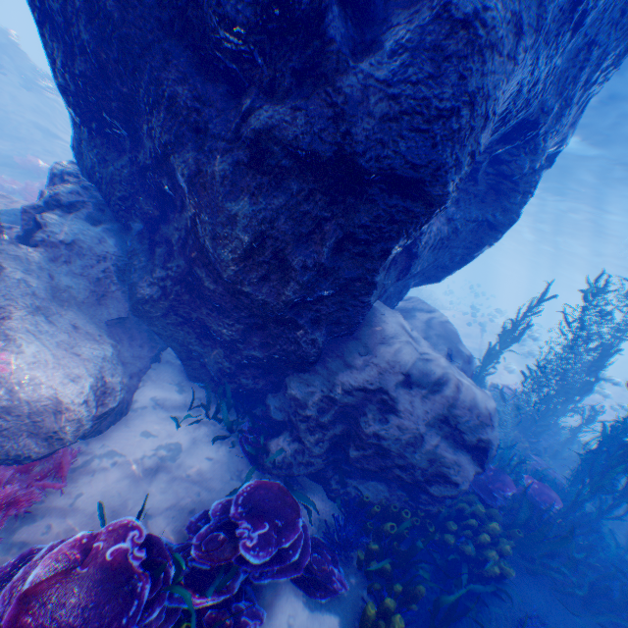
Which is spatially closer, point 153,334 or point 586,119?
point 153,334

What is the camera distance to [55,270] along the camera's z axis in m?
4.47

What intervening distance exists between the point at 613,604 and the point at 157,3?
39.3ft

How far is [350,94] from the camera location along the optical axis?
3.34 m

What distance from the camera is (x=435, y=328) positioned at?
788 cm

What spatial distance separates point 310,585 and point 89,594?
2.66m

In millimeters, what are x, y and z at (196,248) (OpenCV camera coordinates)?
(-1691, -941, 4527)

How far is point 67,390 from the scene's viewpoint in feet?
11.5

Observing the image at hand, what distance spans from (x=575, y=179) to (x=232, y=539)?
24400 millimetres

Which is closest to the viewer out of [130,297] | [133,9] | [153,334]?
[133,9]

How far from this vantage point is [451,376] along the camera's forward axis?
516 cm

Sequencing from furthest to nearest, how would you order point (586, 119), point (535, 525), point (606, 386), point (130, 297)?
point (606, 386)
point (586, 119)
point (535, 525)
point (130, 297)

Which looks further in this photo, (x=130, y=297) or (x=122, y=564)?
(x=130, y=297)

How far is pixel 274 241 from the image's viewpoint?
407cm

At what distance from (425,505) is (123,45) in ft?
26.3

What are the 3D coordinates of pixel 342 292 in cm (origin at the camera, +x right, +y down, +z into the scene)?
(42, -31, 460)

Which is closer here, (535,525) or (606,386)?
(535,525)

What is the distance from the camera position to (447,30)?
328 centimetres

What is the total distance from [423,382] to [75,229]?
611 centimetres

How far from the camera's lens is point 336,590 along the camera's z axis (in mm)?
4211

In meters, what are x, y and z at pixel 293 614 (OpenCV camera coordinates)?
(-0.24, 3.63, 3.79)

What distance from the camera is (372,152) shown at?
11.2ft

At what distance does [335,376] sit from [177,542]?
3.05 m
